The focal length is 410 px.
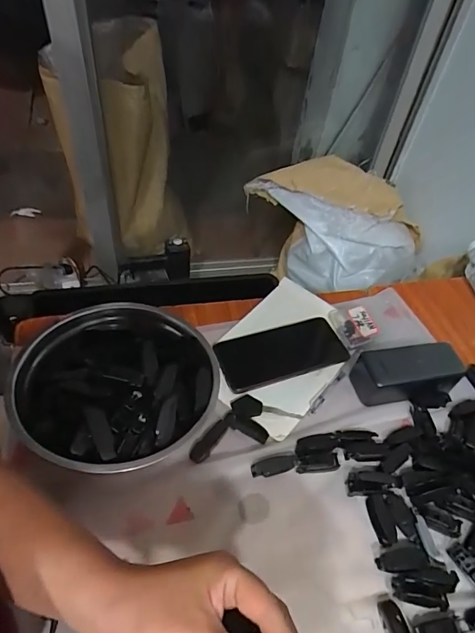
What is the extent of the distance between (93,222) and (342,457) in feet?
4.26

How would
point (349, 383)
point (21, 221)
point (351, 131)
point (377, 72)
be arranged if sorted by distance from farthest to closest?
point (21, 221) > point (351, 131) > point (377, 72) > point (349, 383)

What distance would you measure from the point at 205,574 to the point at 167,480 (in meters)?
0.19

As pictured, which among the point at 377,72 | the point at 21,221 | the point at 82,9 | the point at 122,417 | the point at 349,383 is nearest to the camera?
the point at 122,417

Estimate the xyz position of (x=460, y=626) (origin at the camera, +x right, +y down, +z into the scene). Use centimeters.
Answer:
(20.1, 28.0, 33.5)

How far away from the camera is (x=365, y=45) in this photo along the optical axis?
3.637ft

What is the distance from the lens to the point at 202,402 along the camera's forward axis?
409 mm

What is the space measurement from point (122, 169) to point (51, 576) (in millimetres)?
1314

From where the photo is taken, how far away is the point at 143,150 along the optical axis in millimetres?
1249

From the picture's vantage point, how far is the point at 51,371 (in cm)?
42.3

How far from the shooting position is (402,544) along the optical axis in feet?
1.24

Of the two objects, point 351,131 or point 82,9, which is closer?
point 82,9

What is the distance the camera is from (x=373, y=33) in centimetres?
108.5

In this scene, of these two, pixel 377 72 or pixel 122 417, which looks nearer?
pixel 122 417

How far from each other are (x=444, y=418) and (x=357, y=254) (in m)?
0.67

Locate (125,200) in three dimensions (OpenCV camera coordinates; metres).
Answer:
(-0.358, -0.366, 1.381)

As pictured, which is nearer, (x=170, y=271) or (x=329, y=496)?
(x=329, y=496)

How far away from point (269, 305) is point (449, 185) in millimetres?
978

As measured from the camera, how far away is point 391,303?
23.81 inches

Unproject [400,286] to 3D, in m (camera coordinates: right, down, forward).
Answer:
(0.262, -0.045, 0.657)

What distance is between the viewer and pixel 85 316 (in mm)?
474

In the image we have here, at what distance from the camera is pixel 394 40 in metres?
1.11

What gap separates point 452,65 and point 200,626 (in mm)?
1237
